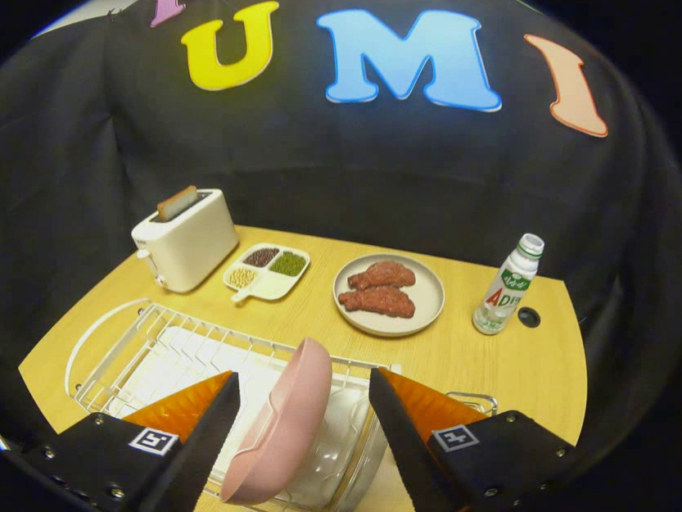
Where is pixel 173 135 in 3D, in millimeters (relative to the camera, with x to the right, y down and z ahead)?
(-459, -406, 581)

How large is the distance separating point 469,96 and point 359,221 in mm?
414

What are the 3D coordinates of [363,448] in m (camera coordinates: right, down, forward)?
(0.035, 0.245, 0.226)

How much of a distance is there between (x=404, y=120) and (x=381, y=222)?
0.27 m

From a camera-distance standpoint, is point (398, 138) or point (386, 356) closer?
point (386, 356)

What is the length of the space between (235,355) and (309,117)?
1.777 ft

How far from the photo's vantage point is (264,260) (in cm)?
55.7

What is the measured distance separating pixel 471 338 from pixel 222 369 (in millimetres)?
383

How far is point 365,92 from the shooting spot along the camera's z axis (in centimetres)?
44.0

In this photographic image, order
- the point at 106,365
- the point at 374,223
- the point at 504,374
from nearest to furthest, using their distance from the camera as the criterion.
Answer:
the point at 106,365 < the point at 504,374 < the point at 374,223

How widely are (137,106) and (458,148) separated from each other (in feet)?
2.94

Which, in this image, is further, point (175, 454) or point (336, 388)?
point (336, 388)

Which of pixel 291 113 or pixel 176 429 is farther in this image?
pixel 291 113

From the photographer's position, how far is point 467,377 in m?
0.31

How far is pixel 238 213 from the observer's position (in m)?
0.71

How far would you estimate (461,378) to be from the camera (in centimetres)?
30.8

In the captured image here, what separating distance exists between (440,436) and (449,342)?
340 mm

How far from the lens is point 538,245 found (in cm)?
28.2

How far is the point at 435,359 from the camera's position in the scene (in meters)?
0.34

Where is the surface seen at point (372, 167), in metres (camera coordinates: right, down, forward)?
(0.069, -0.213, 0.537)

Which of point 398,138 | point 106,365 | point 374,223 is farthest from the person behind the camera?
point 374,223

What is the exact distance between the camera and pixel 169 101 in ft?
1.66

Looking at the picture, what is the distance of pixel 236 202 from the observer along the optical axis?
2.254ft
